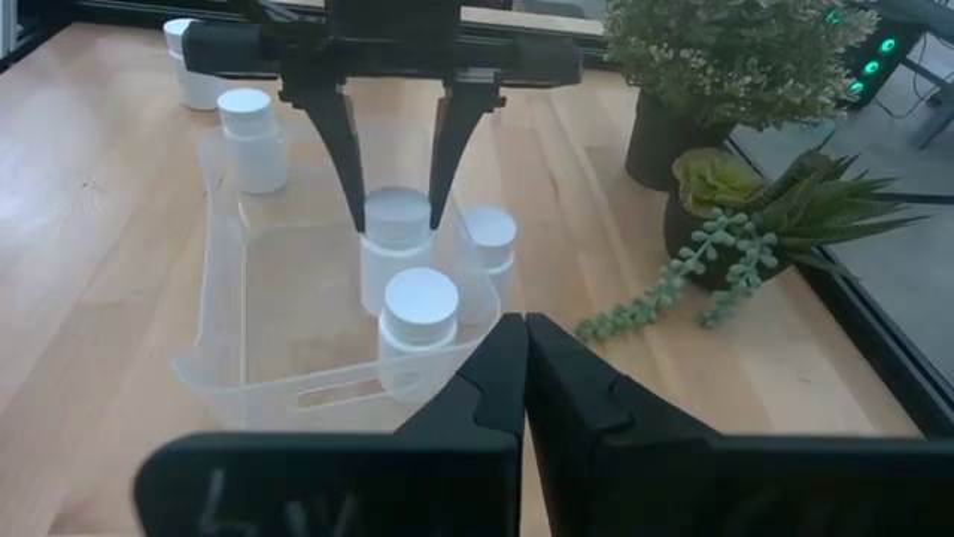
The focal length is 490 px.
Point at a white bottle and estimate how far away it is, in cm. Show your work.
Pixel: (249, 124)
Edges: (243, 88), (266, 192)
Apparent span = √((266 − 243)² + (192 − 88)²) = 107 px
True span ≈ 7.6 cm
Distance from the camera = focal length × true span ÷ apparent span = 490 × 7.6 ÷ 107 = 34.8 cm
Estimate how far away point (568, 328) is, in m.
0.327
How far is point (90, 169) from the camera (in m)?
0.378
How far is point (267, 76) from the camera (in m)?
0.223
